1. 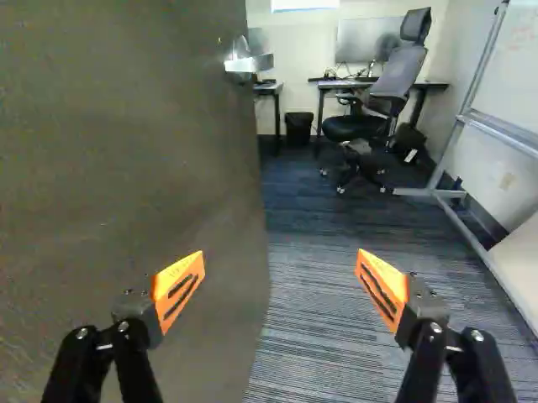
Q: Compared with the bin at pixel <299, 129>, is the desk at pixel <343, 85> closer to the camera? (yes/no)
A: Yes
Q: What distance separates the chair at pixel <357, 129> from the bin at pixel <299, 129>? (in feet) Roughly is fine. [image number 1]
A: The estimated distance from the bin at pixel <299, 129> to the chair at pixel <357, 129> is 4 feet.
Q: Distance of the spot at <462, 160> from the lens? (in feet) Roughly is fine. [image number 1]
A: Measured from the camera, the spot at <462, 160> is 5 feet away.
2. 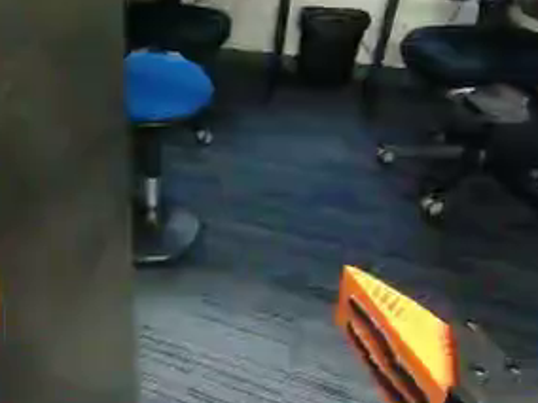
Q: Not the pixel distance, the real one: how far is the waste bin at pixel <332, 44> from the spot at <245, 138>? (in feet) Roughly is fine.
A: Going straight from the waste bin at pixel <332, 44> to the spot at <245, 138> covers 3 feet.
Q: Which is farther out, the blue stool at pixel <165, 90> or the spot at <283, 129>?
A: Comparing how far the blue stool at pixel <165, 90> and the spot at <283, 129> are from the camera, the farther is the spot at <283, 129>.
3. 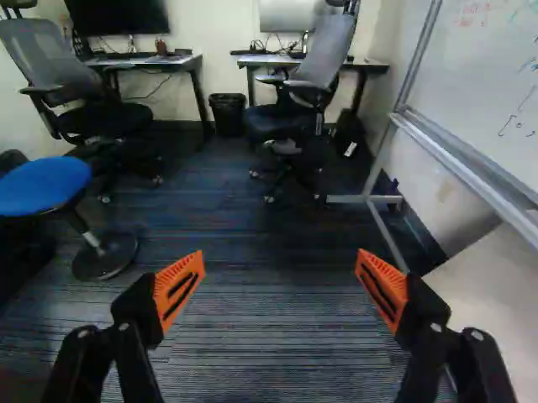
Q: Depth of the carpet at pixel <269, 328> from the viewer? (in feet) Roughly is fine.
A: In this image, the depth of the carpet at pixel <269, 328> is roughly 3 feet.
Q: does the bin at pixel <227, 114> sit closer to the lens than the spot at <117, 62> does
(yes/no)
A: No
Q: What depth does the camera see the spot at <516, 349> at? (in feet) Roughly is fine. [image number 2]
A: Looking through the camera, the spot at <516, 349> is about 4 feet away.
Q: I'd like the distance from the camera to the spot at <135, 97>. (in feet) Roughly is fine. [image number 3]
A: Measured from the camera, the spot at <135, 97> is 7 feet away.
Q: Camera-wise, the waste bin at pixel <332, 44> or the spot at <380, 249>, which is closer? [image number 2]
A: The nearer to the camera, of the waste bin at pixel <332, 44> and the spot at <380, 249>, is the spot at <380, 249>.
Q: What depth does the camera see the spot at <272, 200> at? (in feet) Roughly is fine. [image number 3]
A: The spot at <272, 200> appears at a camera distance of 5 feet.
